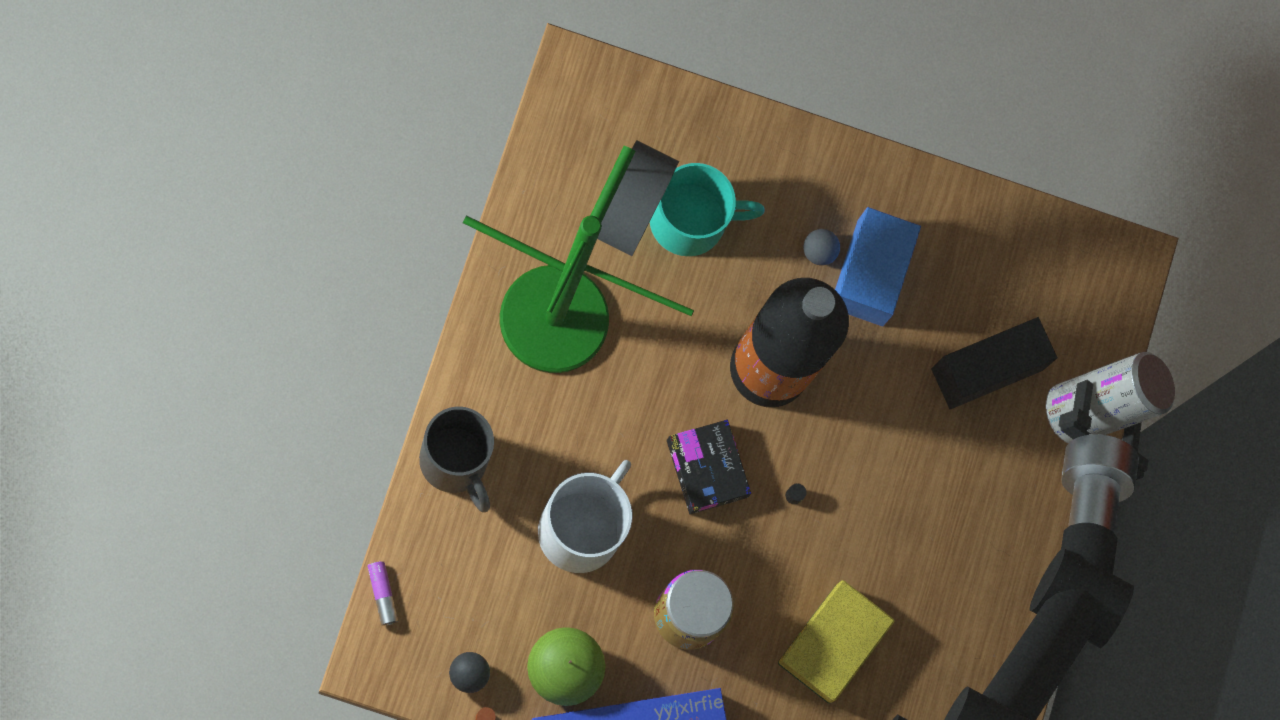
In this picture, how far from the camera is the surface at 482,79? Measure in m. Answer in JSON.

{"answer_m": 4.27}

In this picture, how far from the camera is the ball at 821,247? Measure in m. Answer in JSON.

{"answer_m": 3.27}

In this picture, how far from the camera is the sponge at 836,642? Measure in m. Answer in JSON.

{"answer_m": 3.18}

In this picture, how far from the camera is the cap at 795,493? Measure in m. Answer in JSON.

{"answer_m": 3.22}

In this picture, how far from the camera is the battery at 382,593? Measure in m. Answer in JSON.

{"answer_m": 3.15}

